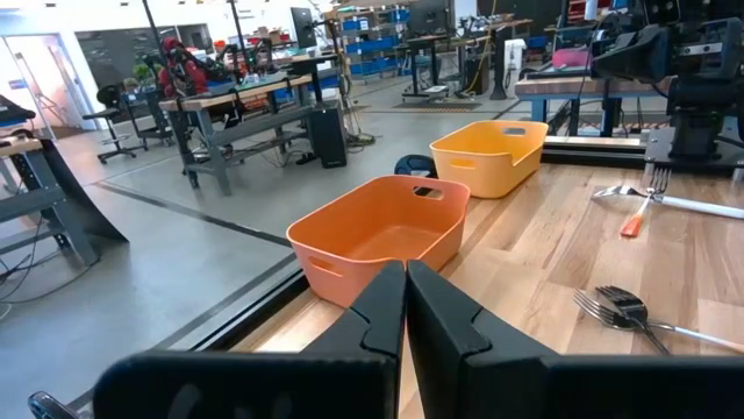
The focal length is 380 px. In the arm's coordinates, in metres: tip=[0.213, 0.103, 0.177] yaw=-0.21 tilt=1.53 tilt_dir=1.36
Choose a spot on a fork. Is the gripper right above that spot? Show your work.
Fork: pixel (610, 319)
Spot straight below the gripper: below the picture
Gap right in the picture ≈ 0.180 m
Gap up in the picture ≈ 0.181 m
Picture right, in the arm's axes = (cos(yaw), sin(yaw)) = (cos(-0.21), sin(-0.21)) = (0.978, -0.208)
Picture up, in the arm's axes = (-sin(yaw), cos(yaw)) = (0.208, 0.978)
Move = gap right · picture right + gap up · picture up = 0.180 · (0.978, -0.208) + 0.181 · (0.208, 0.978) = (0.214, 0.140) m
Target = tip + move = (0.213, 0.103) + (0.214, 0.140) = (0.427, 0.243) m
Distance to move = √(0.214² + 0.140²) = 0.256 m
Lined up (within 0.02 m)? 0.256 ≥ 0.02, so no
